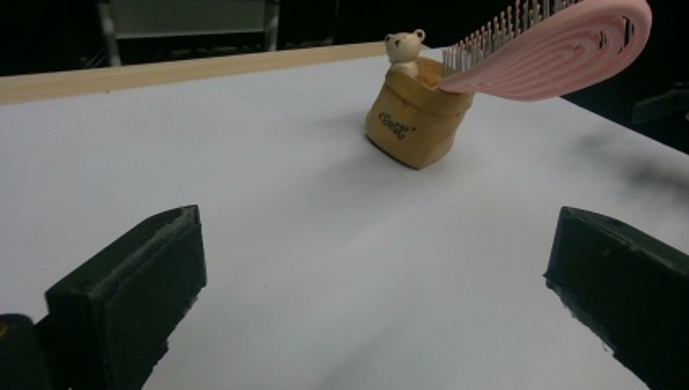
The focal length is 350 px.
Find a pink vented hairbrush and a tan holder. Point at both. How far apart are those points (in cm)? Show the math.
Pink vented hairbrush: at (556, 44), depth ≈ 17.9 cm
Tan holder: at (415, 117), depth ≈ 29.6 cm
Gap in the image plane ≈ 5.1 cm
Depth gap = 29.6 − 17.9 = 11.7 cm
Straight-line distance = √(gap in the image plane² + depth gap²) = √(5.1² + 11.7²) = 12.8 cm
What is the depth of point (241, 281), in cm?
20.0
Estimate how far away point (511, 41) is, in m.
0.186
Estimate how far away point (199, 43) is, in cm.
197.7
